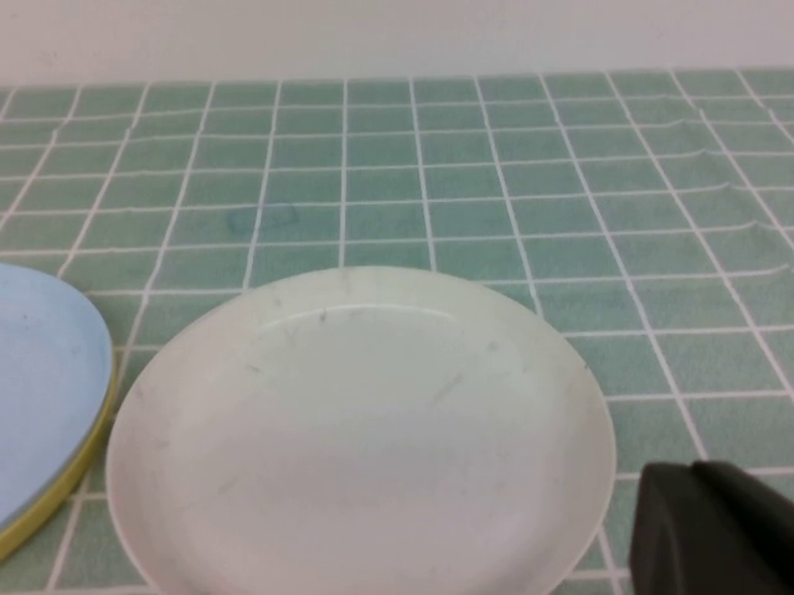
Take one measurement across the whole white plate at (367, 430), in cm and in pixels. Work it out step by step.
True span ≈ 19.7 cm
Edges: (113, 431), (612, 431)
Span in pixels = 612 - 113 = 499 px
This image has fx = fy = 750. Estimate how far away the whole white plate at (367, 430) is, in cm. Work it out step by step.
Distance from the camera = focal length · true span / span in pixels = 750 · 19.7 / 499 = 29.6 cm
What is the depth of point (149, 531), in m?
0.272
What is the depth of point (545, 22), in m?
0.572
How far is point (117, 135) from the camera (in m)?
0.527
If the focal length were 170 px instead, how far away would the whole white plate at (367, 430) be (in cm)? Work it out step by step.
Distance from the camera = focal length · true span / span in pixels = 170 · 19.7 / 499 = 6.7 cm
